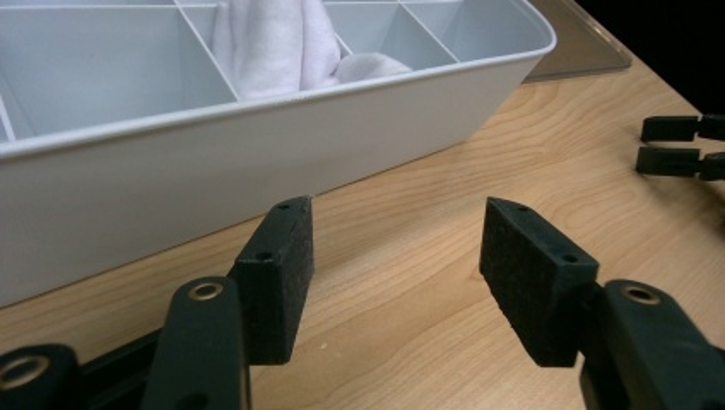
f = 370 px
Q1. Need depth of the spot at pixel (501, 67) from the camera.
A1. Its depth is about 22.4cm.

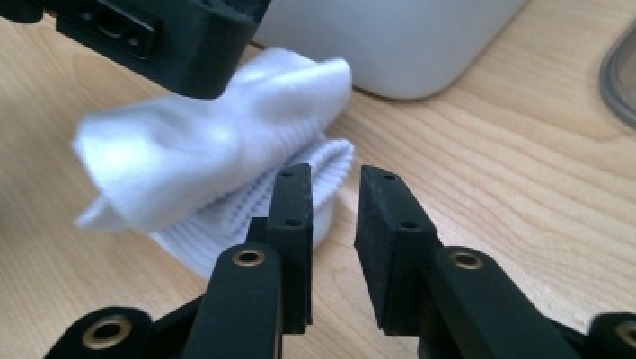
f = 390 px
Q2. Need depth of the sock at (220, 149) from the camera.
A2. Its depth is about 13.4cm.

